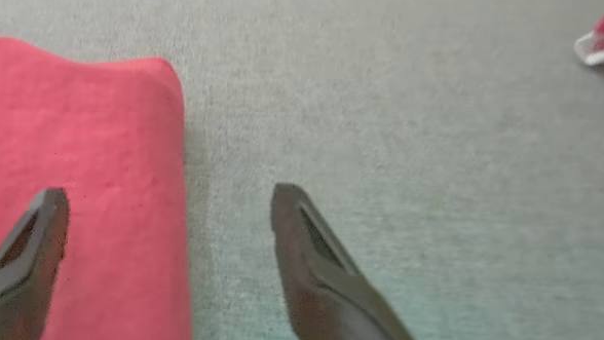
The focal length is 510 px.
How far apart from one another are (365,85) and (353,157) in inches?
1.65

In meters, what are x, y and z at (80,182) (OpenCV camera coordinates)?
(-0.051, 0.003, 0.112)

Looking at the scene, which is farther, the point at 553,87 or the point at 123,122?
the point at 553,87

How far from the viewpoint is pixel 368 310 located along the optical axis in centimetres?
8.3

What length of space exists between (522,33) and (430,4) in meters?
0.043

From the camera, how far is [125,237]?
4.33 inches

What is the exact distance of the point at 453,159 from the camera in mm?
181

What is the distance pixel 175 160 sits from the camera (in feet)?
0.431

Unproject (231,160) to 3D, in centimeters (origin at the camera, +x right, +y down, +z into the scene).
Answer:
(-2.3, -0.3, 16.7)

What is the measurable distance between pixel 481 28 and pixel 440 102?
6.9 cm

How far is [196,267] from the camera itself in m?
0.136

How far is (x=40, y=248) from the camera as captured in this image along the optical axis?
7.8 centimetres

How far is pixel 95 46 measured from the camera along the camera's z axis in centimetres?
21.2

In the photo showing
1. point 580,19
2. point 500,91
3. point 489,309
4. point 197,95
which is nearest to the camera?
point 489,309

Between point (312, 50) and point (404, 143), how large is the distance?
0.064 metres

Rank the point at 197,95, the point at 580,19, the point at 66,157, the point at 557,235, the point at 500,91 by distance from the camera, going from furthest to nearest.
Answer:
the point at 580,19 → the point at 500,91 → the point at 197,95 → the point at 557,235 → the point at 66,157

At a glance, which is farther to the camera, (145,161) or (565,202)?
(565,202)

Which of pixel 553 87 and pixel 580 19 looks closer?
pixel 553 87

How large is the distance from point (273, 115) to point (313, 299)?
10.8cm

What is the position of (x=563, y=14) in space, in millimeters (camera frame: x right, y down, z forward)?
(119, -73, 272)

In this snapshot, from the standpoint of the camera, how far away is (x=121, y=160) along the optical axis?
11.8 centimetres

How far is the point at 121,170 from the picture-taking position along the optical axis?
0.117 metres
